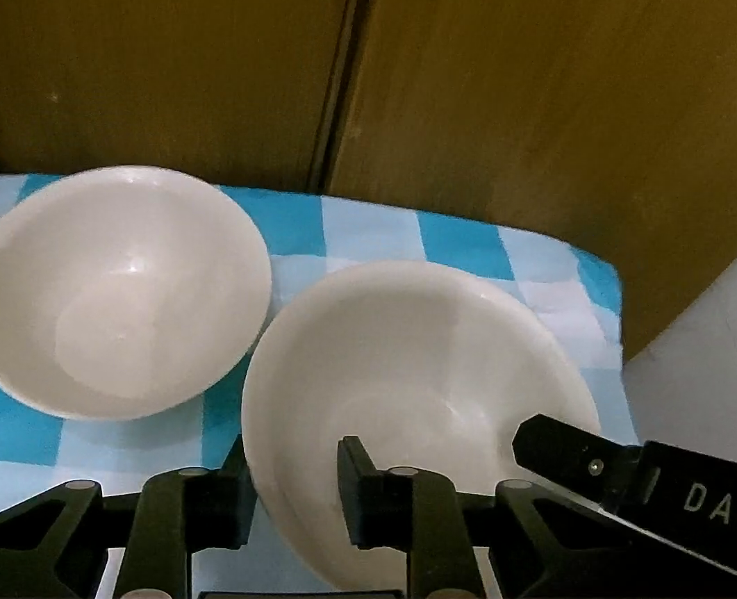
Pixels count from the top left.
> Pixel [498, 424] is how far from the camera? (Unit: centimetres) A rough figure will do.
Around 18 cm
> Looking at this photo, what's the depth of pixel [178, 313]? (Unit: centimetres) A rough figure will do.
Around 21 cm
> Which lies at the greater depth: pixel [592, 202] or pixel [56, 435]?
Pixel [592, 202]
